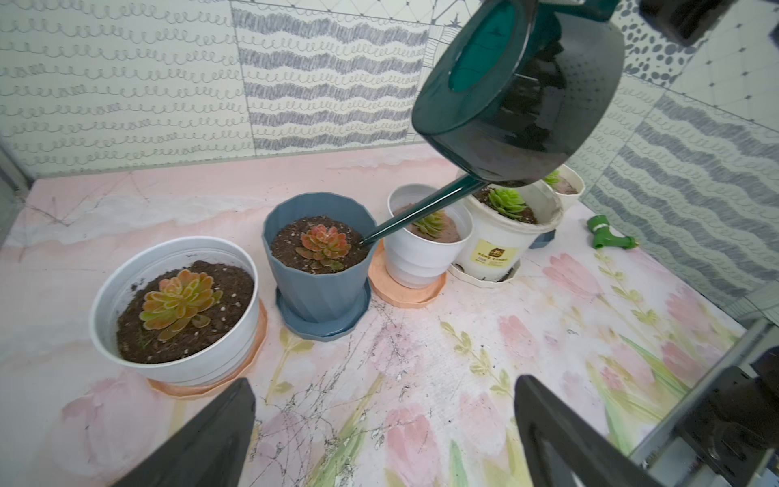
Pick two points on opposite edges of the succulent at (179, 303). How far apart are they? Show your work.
True size ≈ 4.5 cm
Opposite edges: (168, 279), (189, 322)
Size in the image = √((189 - 168)² + (322 - 279)²) = 48 px
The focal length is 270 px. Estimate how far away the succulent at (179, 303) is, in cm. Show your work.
Distance = focal length · true size / size in the image = 270 · 4.5 / 48 = 25.3 cm
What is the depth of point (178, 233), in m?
0.446
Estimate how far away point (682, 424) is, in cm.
36.1
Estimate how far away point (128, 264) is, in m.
0.261
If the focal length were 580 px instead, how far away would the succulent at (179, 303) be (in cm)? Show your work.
Distance = focal length · true size / size in the image = 580 · 4.5 / 48 = 54.4 cm
